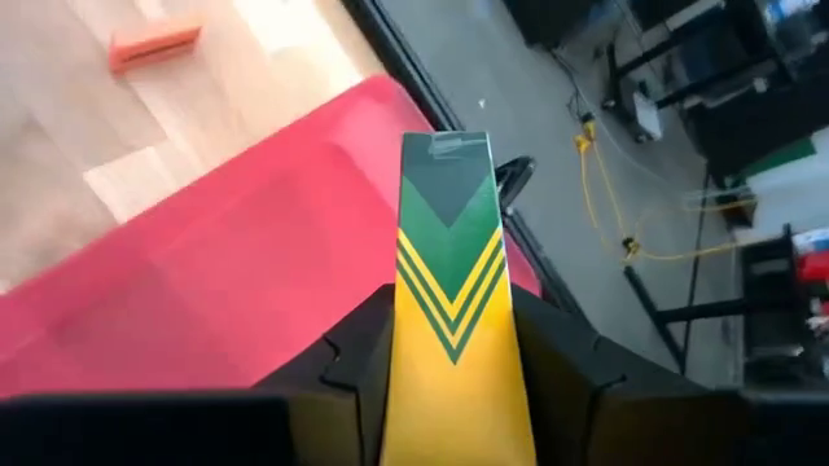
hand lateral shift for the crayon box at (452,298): left: 0.002 m
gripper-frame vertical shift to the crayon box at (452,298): up: 0.010 m
